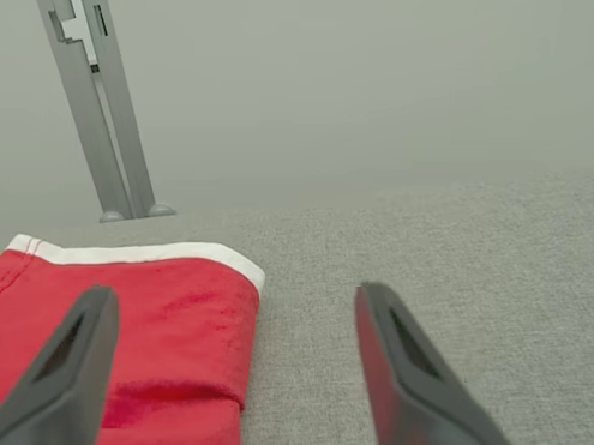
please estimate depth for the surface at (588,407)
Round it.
25 cm.
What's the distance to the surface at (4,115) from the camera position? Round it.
73 cm.
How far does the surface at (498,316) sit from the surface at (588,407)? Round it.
7 cm.
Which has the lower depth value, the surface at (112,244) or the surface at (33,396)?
The surface at (33,396).
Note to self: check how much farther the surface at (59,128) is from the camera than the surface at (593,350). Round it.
46 cm.
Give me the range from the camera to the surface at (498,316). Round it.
31 cm.
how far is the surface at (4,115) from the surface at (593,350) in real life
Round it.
70 cm.
